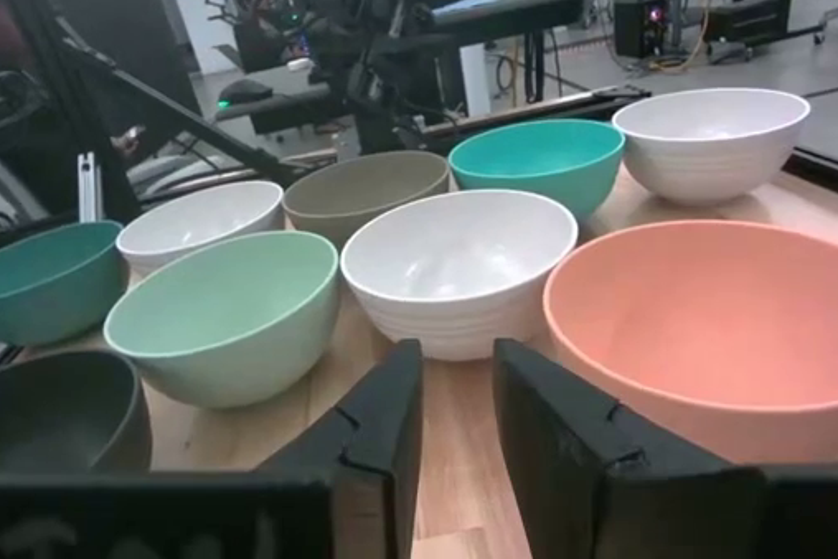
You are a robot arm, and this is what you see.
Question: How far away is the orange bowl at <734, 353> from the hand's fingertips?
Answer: It's 26.3 centimeters.

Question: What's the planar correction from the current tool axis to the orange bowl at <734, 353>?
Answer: Move the gripper 17.6 centimeters to the right and 9.7 centimeters down.

